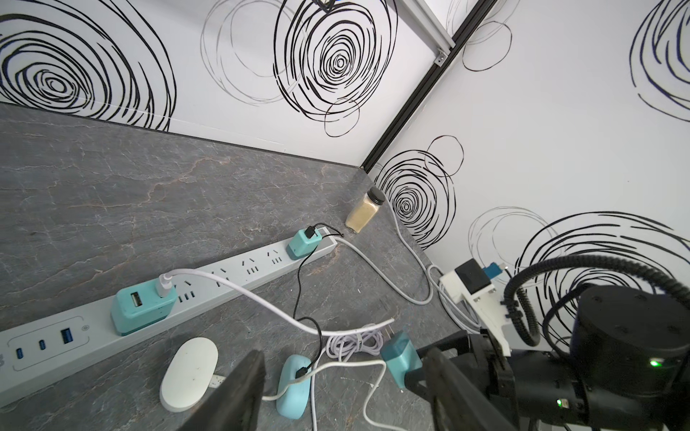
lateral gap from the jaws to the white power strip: 231 mm to the left
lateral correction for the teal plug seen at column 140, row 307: Left
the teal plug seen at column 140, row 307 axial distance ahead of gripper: 87 mm
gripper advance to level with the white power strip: 69 mm
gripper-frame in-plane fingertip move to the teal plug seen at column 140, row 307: 170 mm to the left, then 66 mm down
